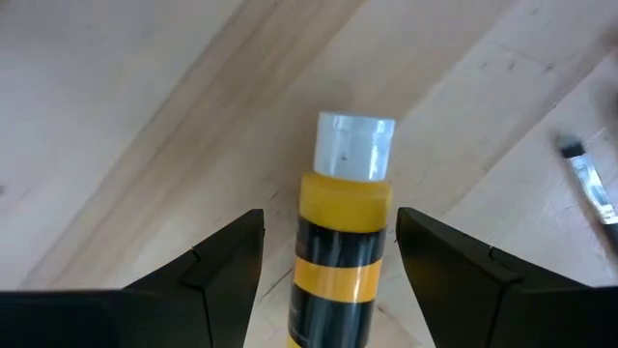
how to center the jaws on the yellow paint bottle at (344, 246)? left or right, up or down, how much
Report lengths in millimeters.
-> right by 2 millimeters; down by 2 millimeters
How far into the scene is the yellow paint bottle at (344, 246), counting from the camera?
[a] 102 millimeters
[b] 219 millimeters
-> a
